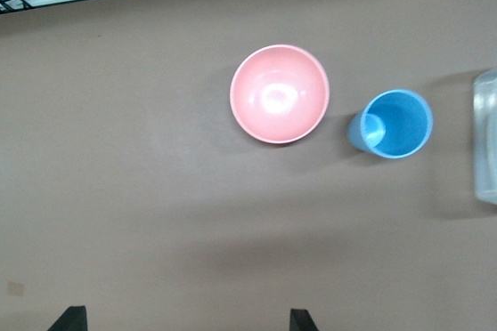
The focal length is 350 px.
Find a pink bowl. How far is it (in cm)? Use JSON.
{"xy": [280, 84], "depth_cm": 51.5}
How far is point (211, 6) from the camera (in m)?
0.530
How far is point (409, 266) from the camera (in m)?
0.532
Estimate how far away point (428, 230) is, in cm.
52.5
